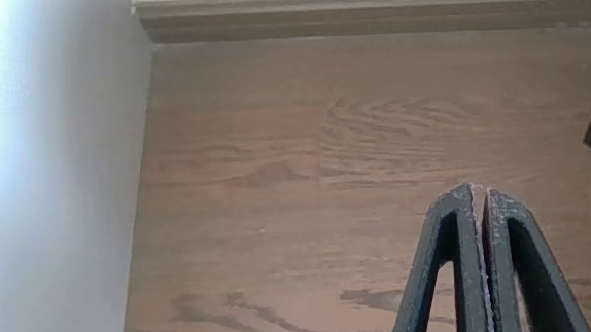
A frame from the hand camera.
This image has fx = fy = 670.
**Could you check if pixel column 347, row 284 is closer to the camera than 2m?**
Yes

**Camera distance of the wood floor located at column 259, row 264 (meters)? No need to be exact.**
Approx. 0.84m

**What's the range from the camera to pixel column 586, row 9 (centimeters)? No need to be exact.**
Approx. 88cm

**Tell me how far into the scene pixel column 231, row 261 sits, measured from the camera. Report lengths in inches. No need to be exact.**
Approx. 33in

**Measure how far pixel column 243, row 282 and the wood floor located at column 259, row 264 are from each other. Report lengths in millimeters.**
Approx. 29mm

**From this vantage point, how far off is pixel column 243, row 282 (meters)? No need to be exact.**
Approx. 0.84m

